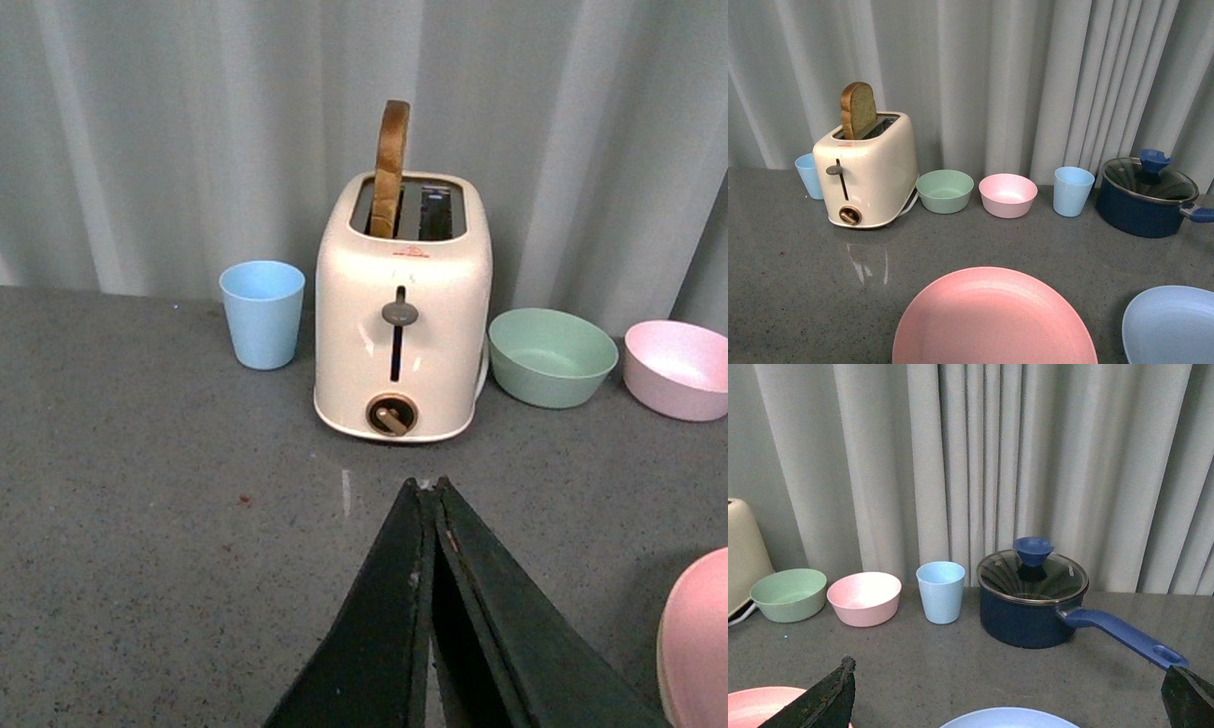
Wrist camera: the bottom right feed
Going by the hand-eye camera, the hand must shift toward the pink plate seen at x=732, y=723 down.
The axial distance from the jaws to the pink plate seen at x=732, y=723 is 20.5 centimeters.
With the gripper as reference, the pink plate seen at x=732, y=723 sits to the left.
